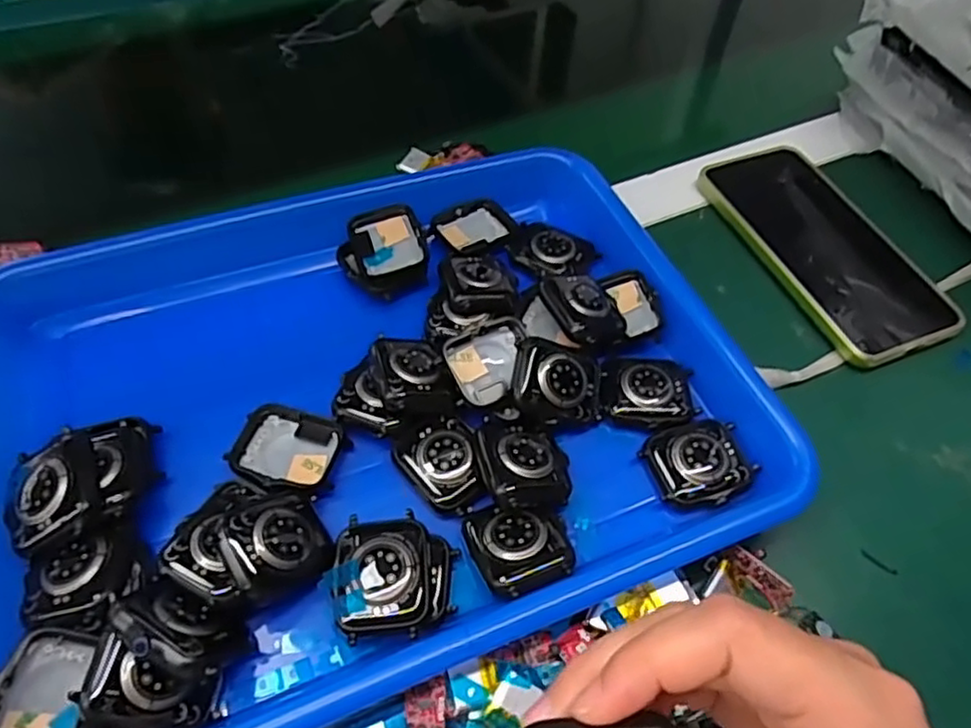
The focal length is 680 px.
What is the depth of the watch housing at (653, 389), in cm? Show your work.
Edge pixels: (599, 394), (691, 394)
Real size: about 4.3 cm
Size in the image = 691 - 599 = 92 px
Distance = focal length * real size / size in the image = 680 * 4.3 / 92 = 31.8 cm
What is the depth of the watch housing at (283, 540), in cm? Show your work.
Edge pixels: (226, 565), (323, 524)
Real size: about 3.9 cm
Size in the image = sqrt((323 - 226)^2 + (565 - 524)^2) = 105 px
Distance = focal length * real size / size in the image = 680 * 3.9 / 105 = 25.3 cm
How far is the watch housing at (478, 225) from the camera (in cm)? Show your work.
Edge pixels: (430, 233), (511, 217)
Real size: about 4.7 cm
Size in the image = sqrt((511 - 430)^2 + (233 - 217)^2) = 83 px
Distance = focal length * real size / size in the image = 680 * 4.7 / 83 = 38.5 cm
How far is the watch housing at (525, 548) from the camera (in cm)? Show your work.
Edge pixels: (474, 562), (564, 526)
Real size: about 3.8 cm
Size in the image = sqrt((564 - 474)^2 + (562 - 526)^2) = 97 px
Distance = focal length * real size / size in the image = 680 * 3.8 / 97 = 26.6 cm
